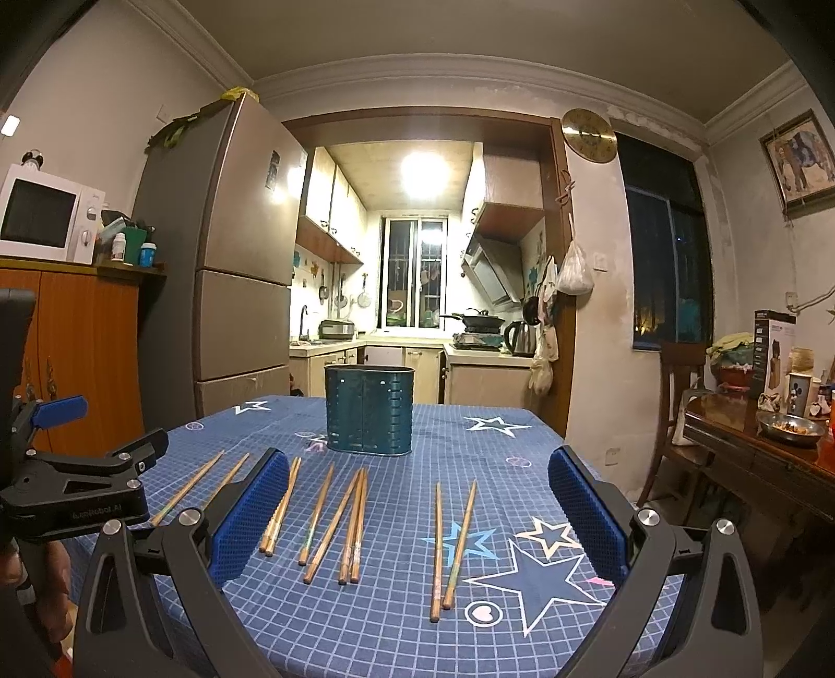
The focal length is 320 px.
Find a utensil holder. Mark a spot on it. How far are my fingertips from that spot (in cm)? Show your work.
Where the fingertips would meet: pixel (419, 444), depth ≈ 12.9 cm
Utensil holder: pixel (369, 410), depth ≈ 50.1 cm
Ahead = object depth - fingertip depth = 50.1 - 12.9 = 37.2 cm
Right of the fingertips ≈ -7.5 cm
Down from the fingertips ≈ 5.0 cm
Total distance = sqrt(ahead^2 + right^2 + down^2) = sqrt(37.2^2 + (-7.5)^2 + 5.0^2) = 38.3 cm
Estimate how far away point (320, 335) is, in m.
3.257
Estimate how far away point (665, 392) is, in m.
1.332
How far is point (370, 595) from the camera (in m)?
0.197
